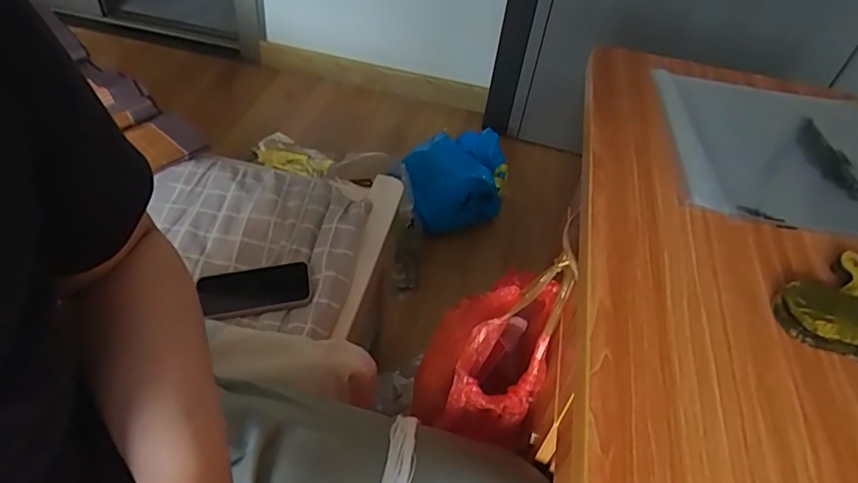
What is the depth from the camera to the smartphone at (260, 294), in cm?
71.3
